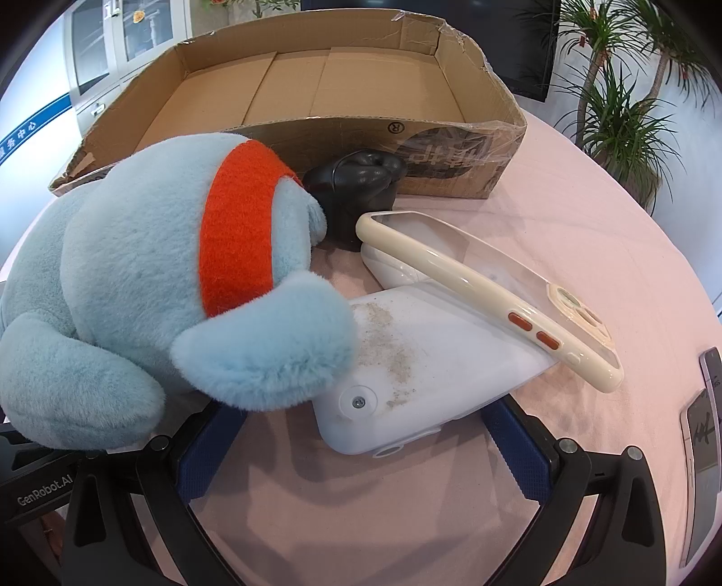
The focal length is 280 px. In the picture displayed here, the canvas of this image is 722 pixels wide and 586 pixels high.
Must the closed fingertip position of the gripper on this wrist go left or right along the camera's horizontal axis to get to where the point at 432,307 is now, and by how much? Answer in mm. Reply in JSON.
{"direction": "right", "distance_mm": 25}

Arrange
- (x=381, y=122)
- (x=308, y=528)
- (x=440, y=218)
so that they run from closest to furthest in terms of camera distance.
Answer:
1. (x=308, y=528)
2. (x=381, y=122)
3. (x=440, y=218)

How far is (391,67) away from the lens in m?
0.263

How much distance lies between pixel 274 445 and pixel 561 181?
1.181 feet

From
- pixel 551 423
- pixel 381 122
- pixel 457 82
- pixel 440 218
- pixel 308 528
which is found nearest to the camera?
pixel 308 528

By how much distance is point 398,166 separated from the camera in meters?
0.128

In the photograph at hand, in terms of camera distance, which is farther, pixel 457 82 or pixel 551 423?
pixel 457 82

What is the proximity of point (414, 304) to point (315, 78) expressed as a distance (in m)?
0.315

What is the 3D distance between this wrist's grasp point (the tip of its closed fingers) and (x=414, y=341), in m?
0.048

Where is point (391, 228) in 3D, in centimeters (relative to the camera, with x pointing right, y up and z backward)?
(1.3, 3.1, -11.5)

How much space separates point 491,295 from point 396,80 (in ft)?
0.993

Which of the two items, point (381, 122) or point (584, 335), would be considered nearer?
point (584, 335)

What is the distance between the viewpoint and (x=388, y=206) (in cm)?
14.4

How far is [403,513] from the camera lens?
0.259 ft

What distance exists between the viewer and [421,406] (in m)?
0.078

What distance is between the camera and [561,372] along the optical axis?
0.363ft

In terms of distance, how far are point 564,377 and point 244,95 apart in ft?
1.273

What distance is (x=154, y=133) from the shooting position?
8.85 inches

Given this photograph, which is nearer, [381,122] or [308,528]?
[308,528]

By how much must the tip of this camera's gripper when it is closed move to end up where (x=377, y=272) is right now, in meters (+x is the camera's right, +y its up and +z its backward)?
(0.007, 0.051, -0.001)

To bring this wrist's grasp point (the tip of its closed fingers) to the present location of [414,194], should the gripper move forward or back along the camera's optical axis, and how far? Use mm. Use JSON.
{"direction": "forward", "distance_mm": 59}

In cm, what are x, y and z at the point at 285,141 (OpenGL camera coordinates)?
(-4.1, 8.7, -13.0)

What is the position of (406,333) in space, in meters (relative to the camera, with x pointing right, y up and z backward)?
(0.015, -0.010, -0.092)

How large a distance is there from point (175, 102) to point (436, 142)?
368 mm

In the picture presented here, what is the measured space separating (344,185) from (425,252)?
51 millimetres

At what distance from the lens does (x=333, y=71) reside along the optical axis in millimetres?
256

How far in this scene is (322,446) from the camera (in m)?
0.095
